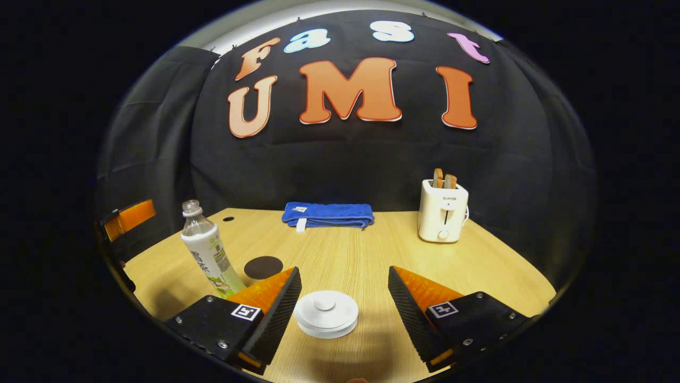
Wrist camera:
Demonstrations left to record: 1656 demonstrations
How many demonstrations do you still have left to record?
I have 1656 demonstrations left to record.
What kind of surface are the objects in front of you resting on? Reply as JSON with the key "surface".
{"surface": "light wooden table"}
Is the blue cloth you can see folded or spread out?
Folded
Compare the depth of the blue towel at [328, 214] and the dark coaster at [263, 267]. Which is farther?
The blue towel.
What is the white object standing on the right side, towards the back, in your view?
A toaster
